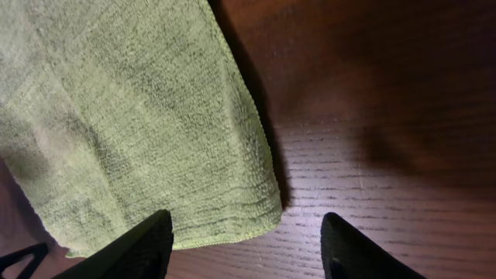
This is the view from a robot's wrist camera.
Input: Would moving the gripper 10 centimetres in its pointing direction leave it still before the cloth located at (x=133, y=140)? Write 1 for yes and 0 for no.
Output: 0
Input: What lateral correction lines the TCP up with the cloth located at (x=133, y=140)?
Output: 7.6 centimetres left.
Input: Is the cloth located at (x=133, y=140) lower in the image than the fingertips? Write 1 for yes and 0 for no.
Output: 0.
